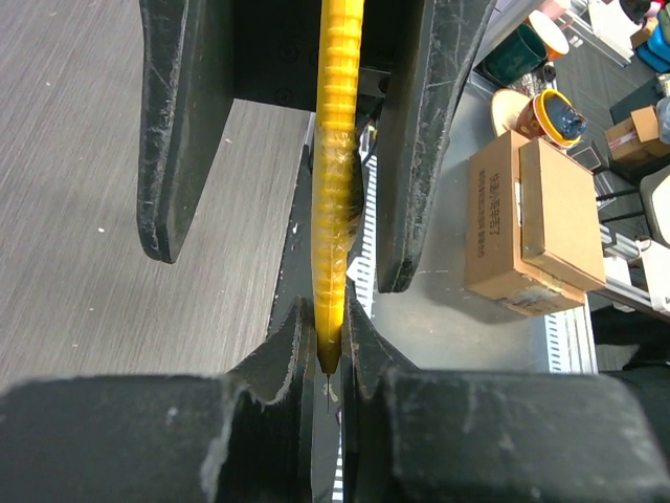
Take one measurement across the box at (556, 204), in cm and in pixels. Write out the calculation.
Actual size ≈ 21.0 cm
Endpoints: (550, 144), (565, 281)
Size in pixels = √((565 − 550)² + (281 − 144)²) = 138 px
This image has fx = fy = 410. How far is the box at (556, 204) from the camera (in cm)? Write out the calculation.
Depth = focal length × actual size / size in pixels = 410 × 21.0 / 138 = 62.4 cm
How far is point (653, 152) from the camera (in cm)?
280.1
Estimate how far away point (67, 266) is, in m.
0.386
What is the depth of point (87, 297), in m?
0.385
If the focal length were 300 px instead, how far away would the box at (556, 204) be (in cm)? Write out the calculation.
Depth = focal length × actual size / size in pixels = 300 × 21.0 / 138 = 45.7 cm
